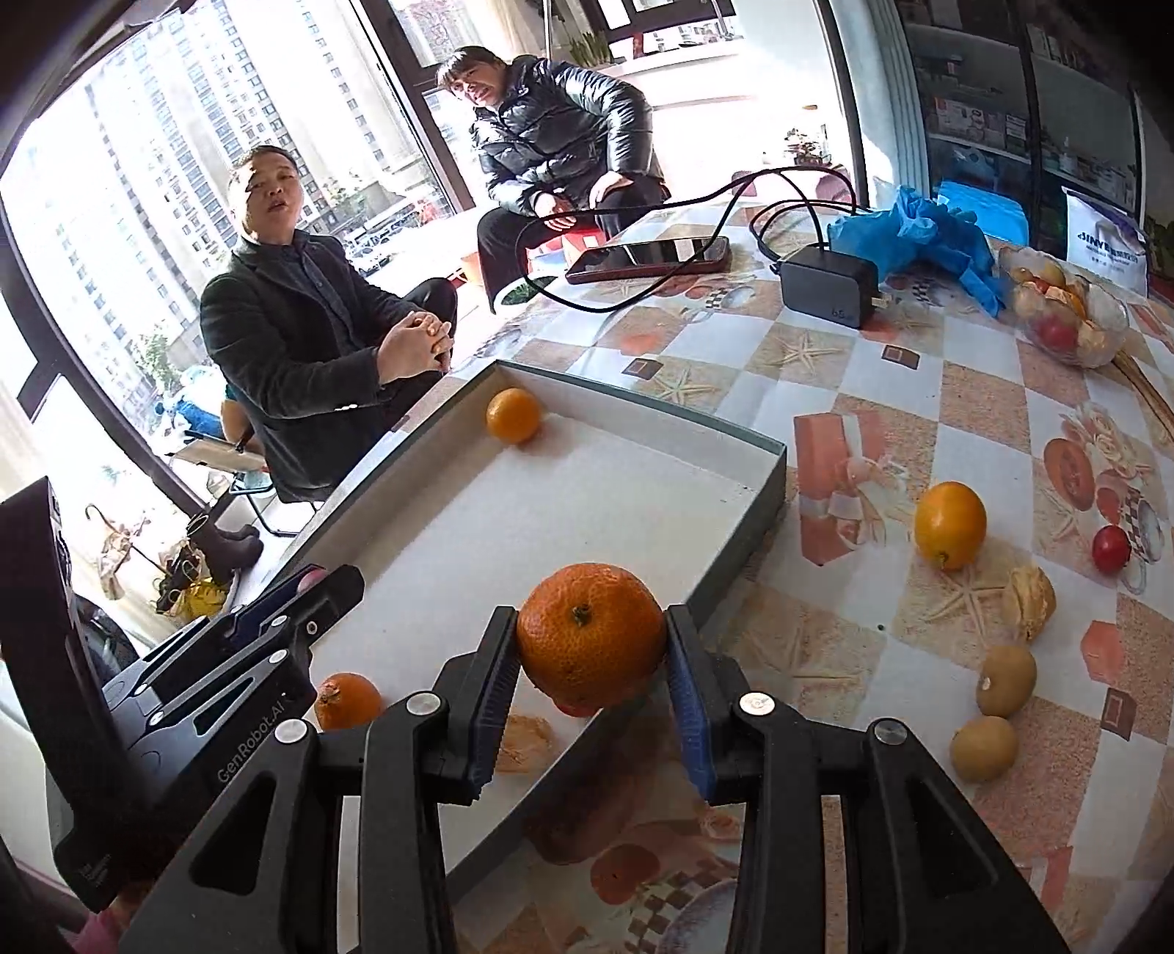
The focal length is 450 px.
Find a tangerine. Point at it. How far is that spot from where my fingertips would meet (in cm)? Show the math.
Where the fingertips would meet: at (595, 625), depth: about 12.9 cm
Tangerine: at (591, 630), depth: about 9.9 cm
Ahead = object depth - fingertip depth = 9.9 - 12.9 = -3.0 cm
Right of the fingertips: about -0.1 cm
Down from the fingertips: about -0.7 cm
Straight-line distance = sqrt(ahead^2 + right^2 + down^2) = sqrt((-3.0)^2 + (-0.1)^2 + (-0.7)^2) = 3.1 cm
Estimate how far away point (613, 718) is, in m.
0.14
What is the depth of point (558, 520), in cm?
23.3
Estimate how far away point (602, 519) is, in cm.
22.5
